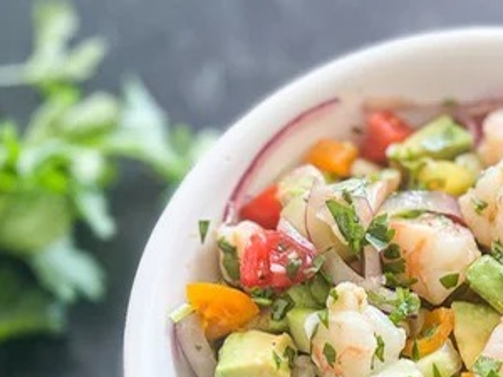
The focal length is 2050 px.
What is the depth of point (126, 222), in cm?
66.4
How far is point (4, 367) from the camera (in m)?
0.644
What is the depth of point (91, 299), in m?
0.650
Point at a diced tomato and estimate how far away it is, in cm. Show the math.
Position in the image: (275, 260)
Opposite edges: (240, 262), (316, 257)
Apparent span = √((316 - 240)² + (262 - 257)²) = 76 px
Actual span ≈ 1.9 cm
Depth = focal length × actual span / apparent span = 2050 × 1.9 / 76 = 51.2 cm
